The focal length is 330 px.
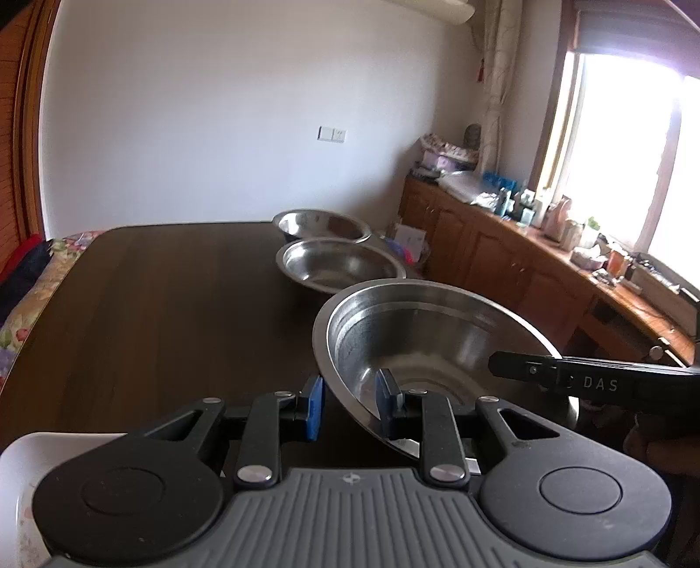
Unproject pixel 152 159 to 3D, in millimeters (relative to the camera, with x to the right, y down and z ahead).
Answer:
(-1145, -821, 1465)

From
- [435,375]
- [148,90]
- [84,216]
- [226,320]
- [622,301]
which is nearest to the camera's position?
[435,375]

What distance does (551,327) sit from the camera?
1.151 metres

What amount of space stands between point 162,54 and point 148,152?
59.2cm

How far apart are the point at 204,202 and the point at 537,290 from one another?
5.984 feet

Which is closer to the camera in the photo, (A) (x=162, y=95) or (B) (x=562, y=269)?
(B) (x=562, y=269)

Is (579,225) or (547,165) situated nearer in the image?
(579,225)

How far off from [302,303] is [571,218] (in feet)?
4.739

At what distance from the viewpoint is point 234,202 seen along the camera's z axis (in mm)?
1803

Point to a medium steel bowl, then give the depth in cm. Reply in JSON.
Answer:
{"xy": [337, 266], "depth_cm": 36.1}

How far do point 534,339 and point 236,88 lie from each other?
1.893m

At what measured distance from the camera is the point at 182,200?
1667 millimetres

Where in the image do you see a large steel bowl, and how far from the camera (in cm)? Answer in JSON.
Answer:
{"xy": [437, 344], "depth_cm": 23.6}

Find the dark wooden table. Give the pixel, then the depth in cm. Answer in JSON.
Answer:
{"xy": [166, 306], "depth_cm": 27.9}

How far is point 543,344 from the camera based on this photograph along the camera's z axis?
188mm

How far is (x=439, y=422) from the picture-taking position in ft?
0.264

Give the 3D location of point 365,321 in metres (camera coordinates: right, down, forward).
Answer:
(0.008, 0.012, 0.220)

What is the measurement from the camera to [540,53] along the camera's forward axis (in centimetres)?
123.6

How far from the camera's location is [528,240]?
1.240m

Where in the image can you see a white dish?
[26, 471]

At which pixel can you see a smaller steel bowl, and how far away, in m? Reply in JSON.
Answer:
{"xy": [321, 225], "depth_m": 0.459}

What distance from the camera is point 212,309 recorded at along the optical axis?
0.289m
